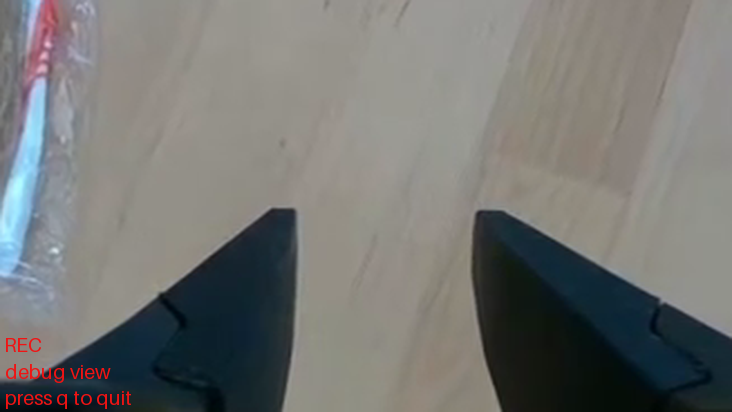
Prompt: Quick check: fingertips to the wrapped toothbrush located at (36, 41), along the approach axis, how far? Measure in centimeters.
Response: 12.9

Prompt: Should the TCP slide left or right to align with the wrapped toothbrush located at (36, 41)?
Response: left

